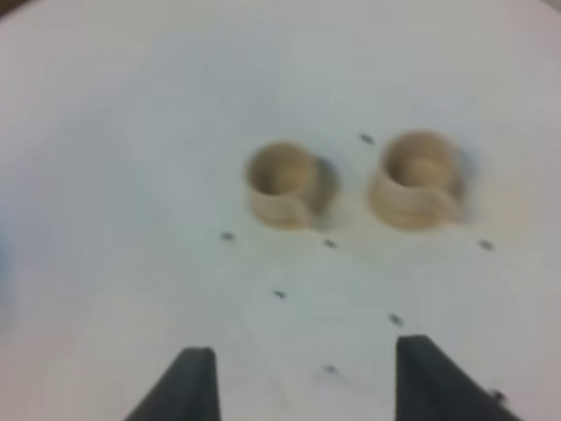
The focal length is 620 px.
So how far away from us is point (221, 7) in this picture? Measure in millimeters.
Approximately 638 mm.

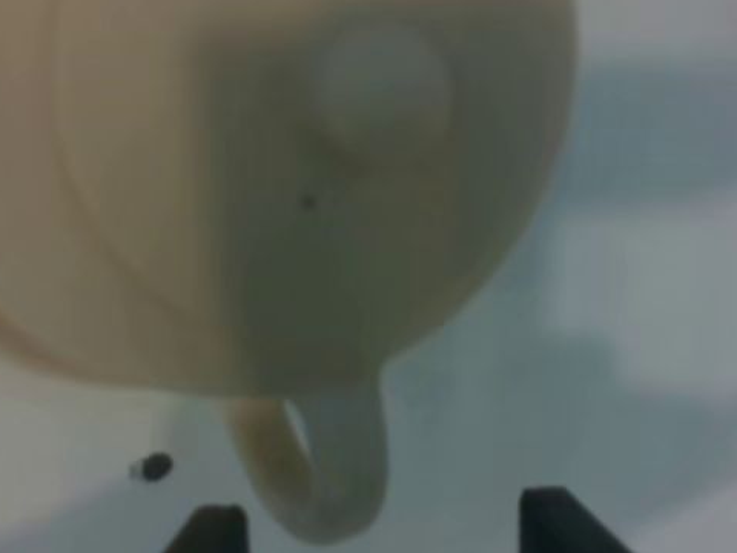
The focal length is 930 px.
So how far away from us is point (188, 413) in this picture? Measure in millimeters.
Approximately 178 mm.

